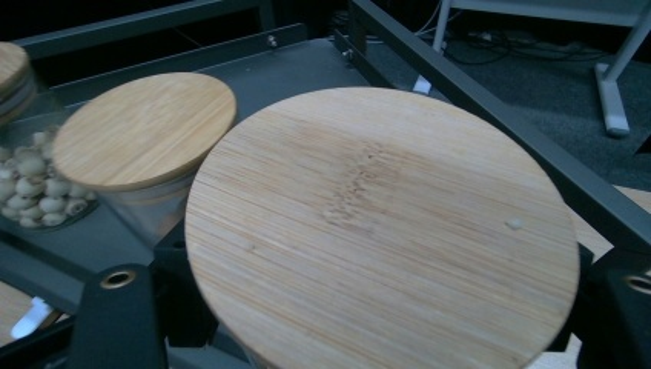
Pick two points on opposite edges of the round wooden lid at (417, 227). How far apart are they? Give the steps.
Real span ≈ 8.3 cm
Endpoints: (186, 227), (571, 227)
Span in pixels = 571 − 186 = 385 px
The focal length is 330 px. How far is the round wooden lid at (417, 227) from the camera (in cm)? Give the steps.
Distance = focal length × real span / span in pixels = 330 × 8.3 / 385 = 7.1 cm
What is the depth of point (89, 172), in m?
0.109
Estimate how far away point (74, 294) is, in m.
0.155
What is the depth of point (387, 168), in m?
0.081
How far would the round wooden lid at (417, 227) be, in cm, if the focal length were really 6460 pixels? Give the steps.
Distance = focal length × real span / span in pixels = 6460 × 8.3 / 385 = 139.3 cm
